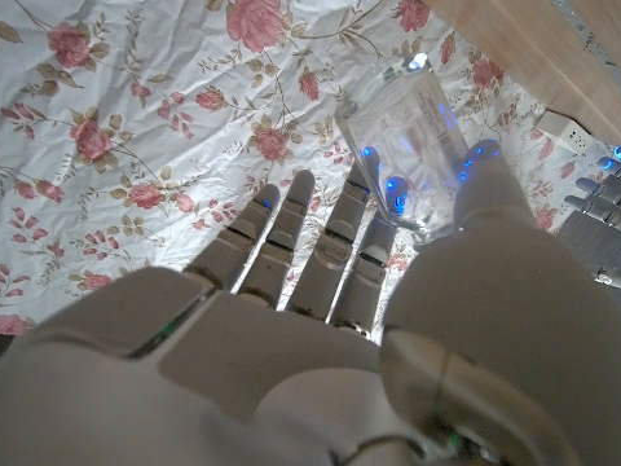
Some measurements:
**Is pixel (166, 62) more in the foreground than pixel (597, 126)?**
Yes

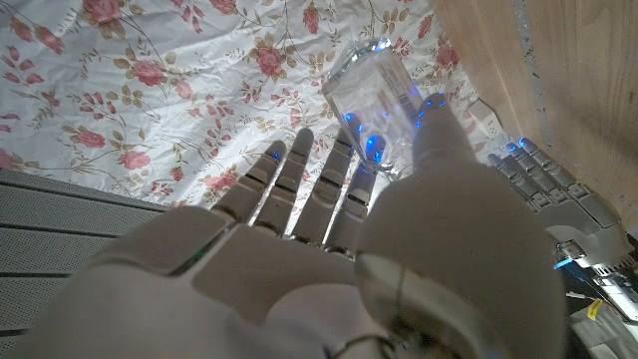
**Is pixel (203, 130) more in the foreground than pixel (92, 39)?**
No

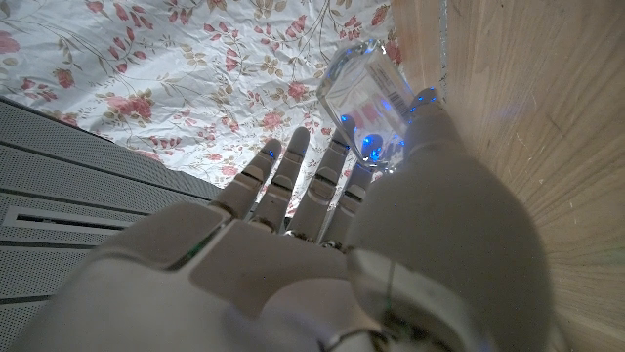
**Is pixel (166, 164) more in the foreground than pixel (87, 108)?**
No

